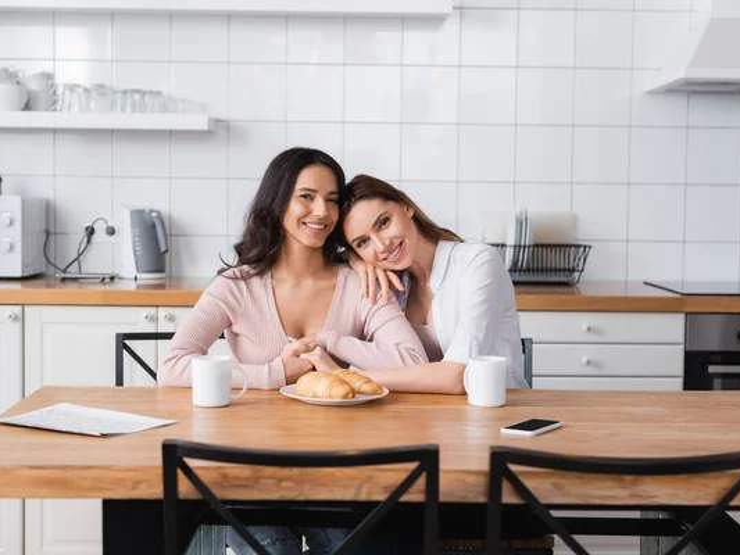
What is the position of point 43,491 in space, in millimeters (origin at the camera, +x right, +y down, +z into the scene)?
(-484, 318, 1420)

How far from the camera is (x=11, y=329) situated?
322 centimetres

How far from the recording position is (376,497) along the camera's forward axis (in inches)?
55.9

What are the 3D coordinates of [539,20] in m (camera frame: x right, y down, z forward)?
(0.68, -1.03, 3.83)

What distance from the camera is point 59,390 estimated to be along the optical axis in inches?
79.0

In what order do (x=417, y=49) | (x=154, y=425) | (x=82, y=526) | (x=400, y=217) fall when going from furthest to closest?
(x=417, y=49), (x=82, y=526), (x=400, y=217), (x=154, y=425)

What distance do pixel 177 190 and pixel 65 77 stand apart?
63cm

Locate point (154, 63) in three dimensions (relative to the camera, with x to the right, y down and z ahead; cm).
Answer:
(-86, -86, 382)

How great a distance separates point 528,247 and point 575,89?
728 millimetres

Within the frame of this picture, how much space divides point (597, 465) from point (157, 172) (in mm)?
2917

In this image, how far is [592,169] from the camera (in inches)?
152

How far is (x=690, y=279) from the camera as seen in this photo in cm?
390

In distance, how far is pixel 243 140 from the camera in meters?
3.84

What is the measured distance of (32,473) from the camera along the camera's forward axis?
1.42 meters

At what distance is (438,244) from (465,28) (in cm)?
170

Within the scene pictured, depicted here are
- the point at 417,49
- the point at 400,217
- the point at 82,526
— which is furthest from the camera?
the point at 417,49

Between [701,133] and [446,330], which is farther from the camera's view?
[701,133]

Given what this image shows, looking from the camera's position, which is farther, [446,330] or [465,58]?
[465,58]

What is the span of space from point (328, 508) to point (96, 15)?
267cm

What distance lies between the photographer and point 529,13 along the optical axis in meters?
3.83

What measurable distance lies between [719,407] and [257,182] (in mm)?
2369

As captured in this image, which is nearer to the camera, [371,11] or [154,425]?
[154,425]

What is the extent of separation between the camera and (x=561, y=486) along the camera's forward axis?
142 cm
